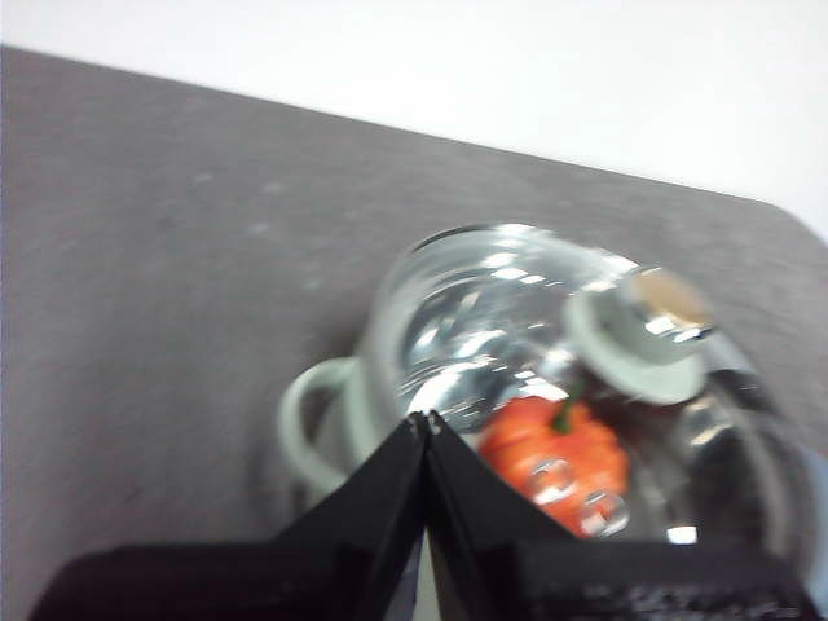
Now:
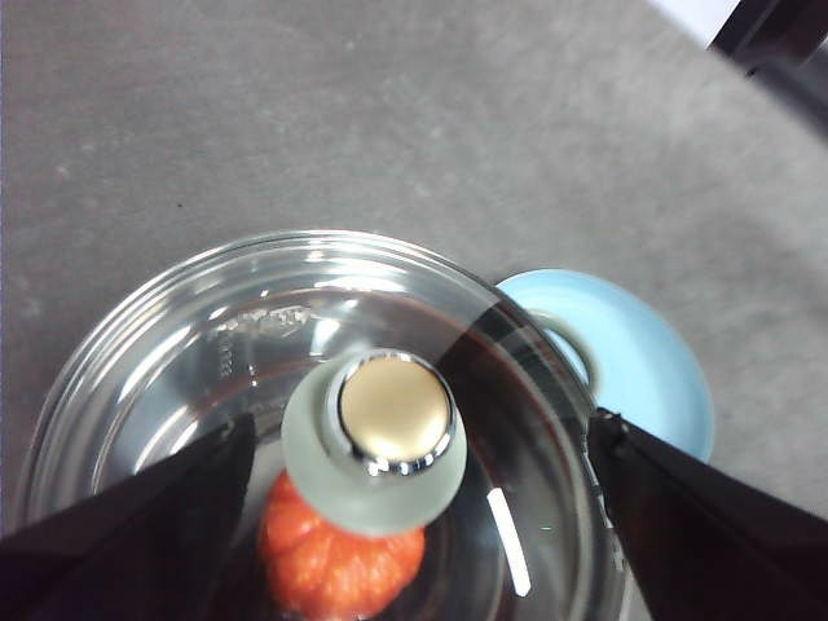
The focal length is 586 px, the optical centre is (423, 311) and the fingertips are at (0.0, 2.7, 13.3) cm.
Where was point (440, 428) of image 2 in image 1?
[708, 318]
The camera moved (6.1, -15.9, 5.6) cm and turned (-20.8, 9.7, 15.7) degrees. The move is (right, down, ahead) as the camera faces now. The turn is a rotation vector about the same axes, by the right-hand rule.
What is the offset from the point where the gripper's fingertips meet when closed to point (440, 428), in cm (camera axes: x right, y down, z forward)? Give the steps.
In image 1: (708, 318)
Lens distortion: small
Without the rotation = (708, 318) rotated by (20.8, -9.7, -15.7) degrees = (574, 37)
Shift in y = 37 - 428 = -391 px
Pixels from centre = 37 - 311 = -274 px
Depth = (focal length * move down - pixels from centre * move ahead) / shift = (586 * (-15.9) - (-274) * 5.6) / (-391) = (-9317.4 - (-1534.4)) / (-391) = -7783 / (-391) = 19.9 cm
Right of the camera = (x - centre x) * depth / focal length = (440 - 423) * 19.9 / 586 = 0.6 cm
Down from the camera = (y - centre y) * depth / focal length = (428 - 311) * 19.9 / 586 = 4.0 cm
From the fingertips = (right, down, depth) - fingertips = (0.6, 4.0, 19.9) - (0.0, 2.7, 13.3) = (0.6, 1.3, 6.6) cm
Would closing now pinch that exact spot? no
